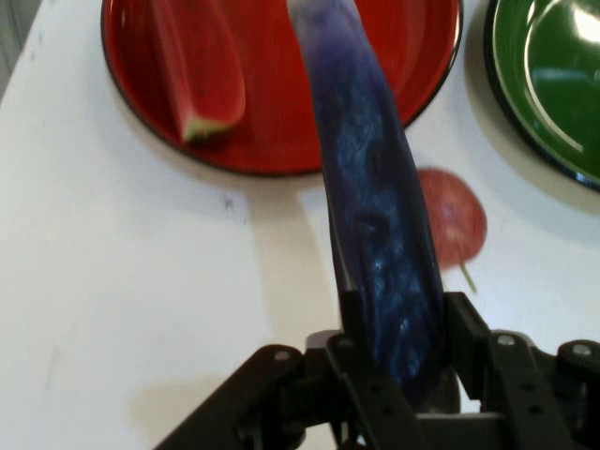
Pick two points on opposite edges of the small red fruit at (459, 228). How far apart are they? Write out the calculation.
True size: about 5.5 cm
Endpoints: (446, 170), (467, 261)
Size in pixels = sqrt((467 - 446)^2 + (261 - 170)^2) = 93 px
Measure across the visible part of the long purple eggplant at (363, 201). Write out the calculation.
True size: about 3.0 cm
Endpoints: (328, 208), (421, 191)
Size in pixels = sqrt((421 - 328)^2 + (208 - 191)^2) = 95 px
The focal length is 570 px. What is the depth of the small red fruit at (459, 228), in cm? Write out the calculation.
Distance from the camera = focal length * true size / size in pixels = 570 * 5.5 / 93 = 33.7 cm
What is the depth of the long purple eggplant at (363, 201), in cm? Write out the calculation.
Distance from the camera = focal length * true size / size in pixels = 570 * 3.0 / 95 = 18.0 cm
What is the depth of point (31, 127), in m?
0.412
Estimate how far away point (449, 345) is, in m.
0.168
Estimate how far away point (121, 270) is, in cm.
38.2
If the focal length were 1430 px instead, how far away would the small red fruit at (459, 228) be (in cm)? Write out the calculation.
Distance from the camera = focal length * true size / size in pixels = 1430 * 5.5 / 93 = 84.6 cm
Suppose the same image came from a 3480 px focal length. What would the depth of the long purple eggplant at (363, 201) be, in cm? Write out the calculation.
Distance from the camera = focal length * true size / size in pixels = 3480 * 3.0 / 95 = 109.9 cm
